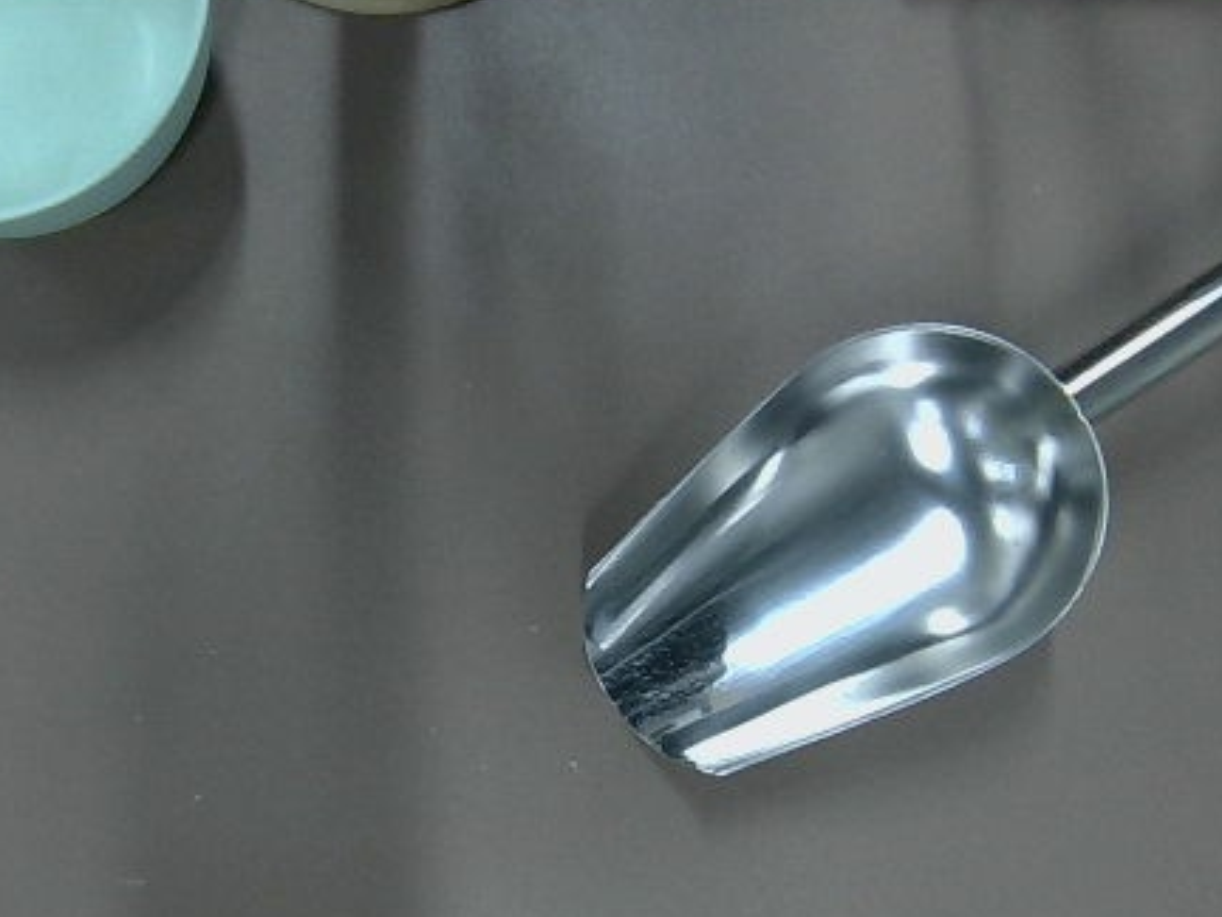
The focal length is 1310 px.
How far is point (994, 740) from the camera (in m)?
0.39
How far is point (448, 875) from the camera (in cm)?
39.6
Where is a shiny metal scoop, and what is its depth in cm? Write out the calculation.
Location: (847, 550)
Opposite edges: (931, 324), (1071, 605)
Size in pixels = sqrt((1071 - 931)^2 + (605 - 324)^2) = 314 px
True size: about 8.7 cm
Depth = focal length * true size / size in pixels = 1310 * 8.7 / 314 = 36.3 cm
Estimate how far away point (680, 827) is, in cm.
39.3
